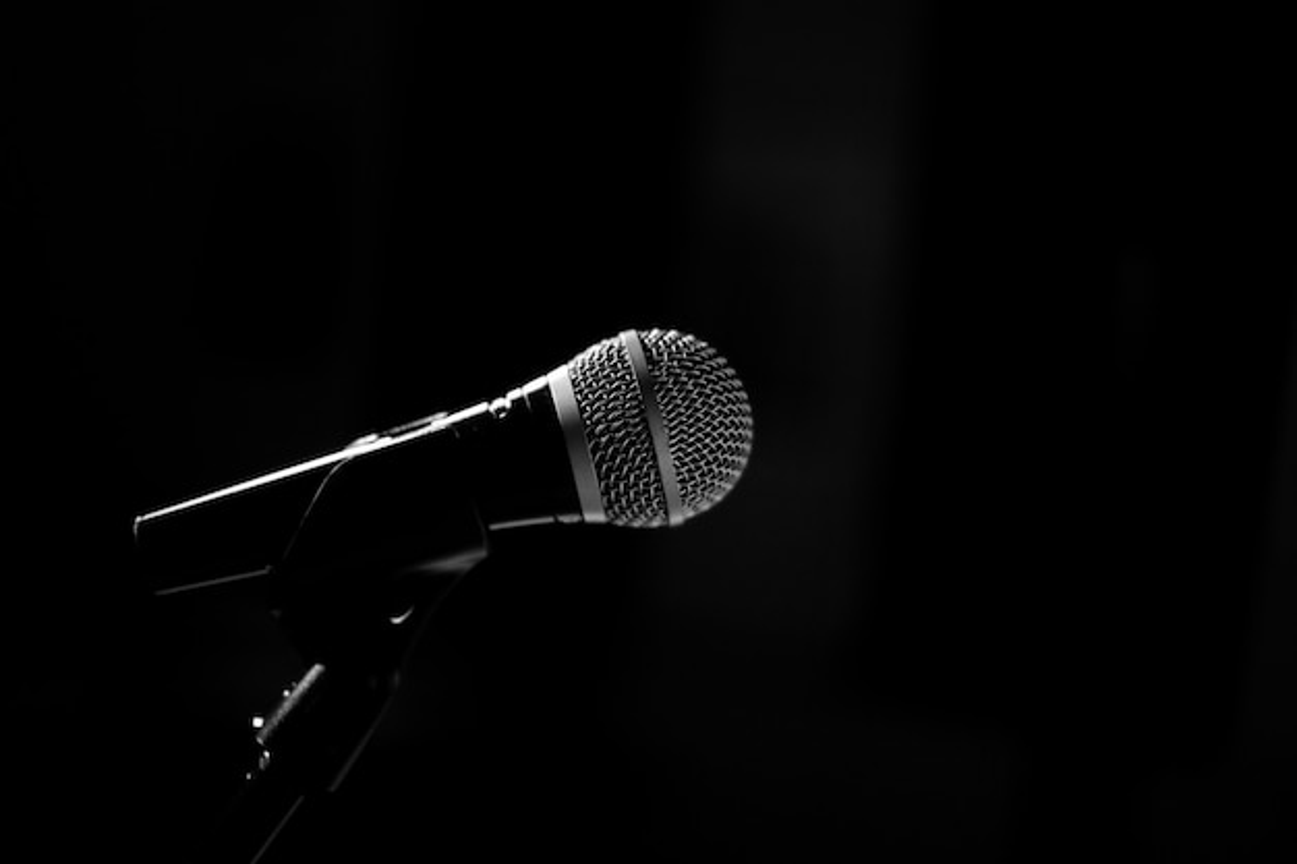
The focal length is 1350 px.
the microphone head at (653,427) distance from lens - 34.4 centimetres.
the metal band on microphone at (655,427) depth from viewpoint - 34.4 centimetres.
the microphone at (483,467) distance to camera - 34.2 centimetres.
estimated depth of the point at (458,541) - 34.5 centimetres.
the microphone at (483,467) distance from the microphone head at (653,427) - 4.4 centimetres.
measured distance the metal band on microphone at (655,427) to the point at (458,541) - 5.8 centimetres.
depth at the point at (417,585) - 35.0 centimetres.
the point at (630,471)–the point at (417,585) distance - 6.3 centimetres.
